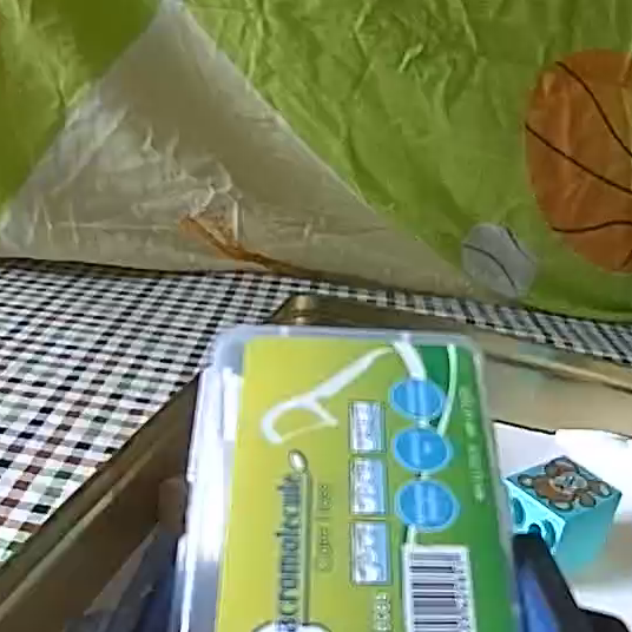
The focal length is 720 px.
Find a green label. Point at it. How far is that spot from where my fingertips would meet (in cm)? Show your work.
Where the fingertips would meet: pixel (344, 555), depth: about 13.1 cm
Green label: pixel (363, 591), depth: about 10.0 cm
Ahead = object depth - fingertip depth = 10.0 - 13.1 = -3.1 cm
Right of the fingertips: about 0.3 cm
Down from the fingertips: about -0.3 cm
Distance = sqrt(ahead^2 + right^2 + down^2) = sqrt((-3.1)^2 + 0.3^2 + (-0.3)^2) = 3.1 cm
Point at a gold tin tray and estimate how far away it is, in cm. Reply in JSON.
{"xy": [546, 388], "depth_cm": 34.6}
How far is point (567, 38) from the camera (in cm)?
43.2
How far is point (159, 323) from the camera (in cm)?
43.1
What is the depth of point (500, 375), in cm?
34.9
